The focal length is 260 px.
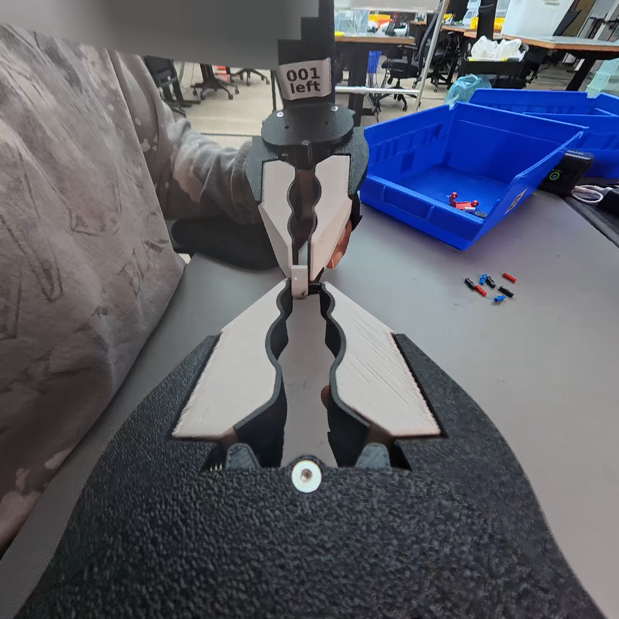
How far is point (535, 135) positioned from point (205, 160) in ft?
1.73

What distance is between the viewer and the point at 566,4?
273.4 cm

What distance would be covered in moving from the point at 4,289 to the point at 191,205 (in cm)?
26.1

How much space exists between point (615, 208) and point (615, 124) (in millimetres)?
156

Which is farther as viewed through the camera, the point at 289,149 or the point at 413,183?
the point at 413,183

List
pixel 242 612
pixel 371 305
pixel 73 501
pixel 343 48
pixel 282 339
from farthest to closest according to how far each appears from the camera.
pixel 343 48, pixel 371 305, pixel 73 501, pixel 282 339, pixel 242 612

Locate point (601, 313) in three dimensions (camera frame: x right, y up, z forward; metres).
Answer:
(0.318, -0.004, 0.283)

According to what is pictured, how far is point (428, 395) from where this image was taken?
2.86 inches

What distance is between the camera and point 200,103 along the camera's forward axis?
3524 mm

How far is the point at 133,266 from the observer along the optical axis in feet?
0.73

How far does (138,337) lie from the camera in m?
0.23

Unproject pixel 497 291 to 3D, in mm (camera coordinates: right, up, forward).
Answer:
(219, 21, 303)

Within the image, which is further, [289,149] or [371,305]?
[371,305]

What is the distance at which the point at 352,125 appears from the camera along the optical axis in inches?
7.65

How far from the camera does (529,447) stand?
0.19 meters

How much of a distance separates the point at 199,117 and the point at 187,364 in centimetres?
402.0

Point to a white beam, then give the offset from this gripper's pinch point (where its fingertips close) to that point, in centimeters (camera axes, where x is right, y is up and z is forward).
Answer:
(299, 280), offset (-0.6, 0.2, -0.4)

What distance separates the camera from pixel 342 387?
7.5cm
